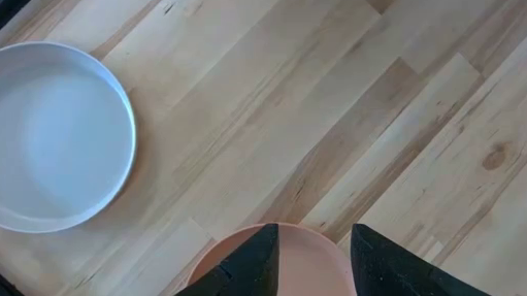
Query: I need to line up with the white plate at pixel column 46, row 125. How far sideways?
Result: That's 25.9 centimeters left.
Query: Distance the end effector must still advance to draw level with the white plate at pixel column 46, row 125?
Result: Roughly 24.1 centimeters.
